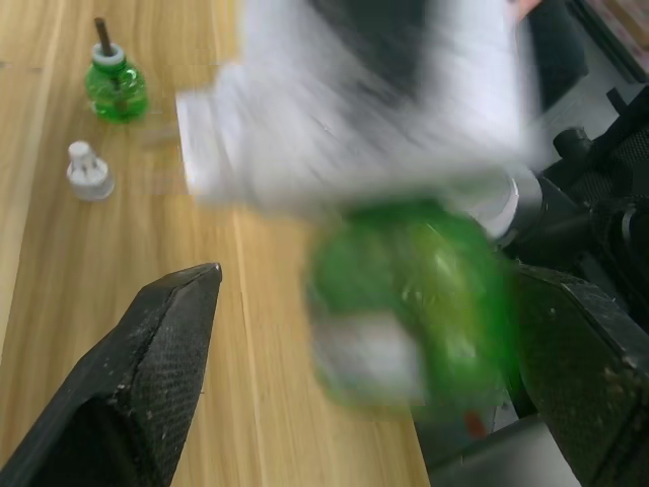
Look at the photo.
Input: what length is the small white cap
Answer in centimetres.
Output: 4.6 cm
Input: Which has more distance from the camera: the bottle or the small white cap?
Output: The small white cap
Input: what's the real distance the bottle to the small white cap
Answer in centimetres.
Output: 27.1 cm
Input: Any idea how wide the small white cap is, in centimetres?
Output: 2.7 cm
